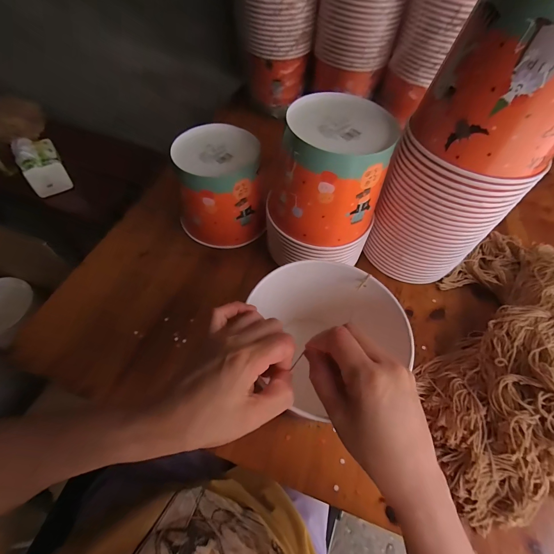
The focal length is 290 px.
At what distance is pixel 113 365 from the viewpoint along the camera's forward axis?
0.39 m

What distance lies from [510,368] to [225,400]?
0.34m

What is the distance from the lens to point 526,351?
1.141ft

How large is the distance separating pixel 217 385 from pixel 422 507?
158mm

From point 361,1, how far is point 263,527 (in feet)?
2.75

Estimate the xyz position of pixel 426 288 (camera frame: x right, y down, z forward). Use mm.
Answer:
(242, 19, 467)

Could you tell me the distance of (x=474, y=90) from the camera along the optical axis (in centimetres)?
27.1

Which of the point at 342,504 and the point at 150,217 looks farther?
the point at 150,217

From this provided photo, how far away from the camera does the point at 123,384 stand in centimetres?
38.1

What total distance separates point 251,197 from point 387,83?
1.534 ft

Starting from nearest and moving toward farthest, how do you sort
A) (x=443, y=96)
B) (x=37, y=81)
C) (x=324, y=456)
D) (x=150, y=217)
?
(x=443, y=96), (x=324, y=456), (x=150, y=217), (x=37, y=81)

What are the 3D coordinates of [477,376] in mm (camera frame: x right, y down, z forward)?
(247, 123, 356)

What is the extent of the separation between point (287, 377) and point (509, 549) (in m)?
0.31

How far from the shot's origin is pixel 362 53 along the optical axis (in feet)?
1.87

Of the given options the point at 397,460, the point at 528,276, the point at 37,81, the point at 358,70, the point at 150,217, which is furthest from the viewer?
the point at 37,81

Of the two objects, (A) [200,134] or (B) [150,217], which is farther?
(B) [150,217]

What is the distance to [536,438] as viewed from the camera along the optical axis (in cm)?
30.4

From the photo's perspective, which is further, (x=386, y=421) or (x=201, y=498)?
(x=201, y=498)

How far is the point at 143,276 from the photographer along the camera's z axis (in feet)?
1.49

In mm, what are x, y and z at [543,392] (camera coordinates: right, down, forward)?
(293, 127, 318)

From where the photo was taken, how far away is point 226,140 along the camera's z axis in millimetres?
452

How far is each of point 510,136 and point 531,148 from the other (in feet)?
0.09

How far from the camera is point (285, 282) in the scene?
317 millimetres
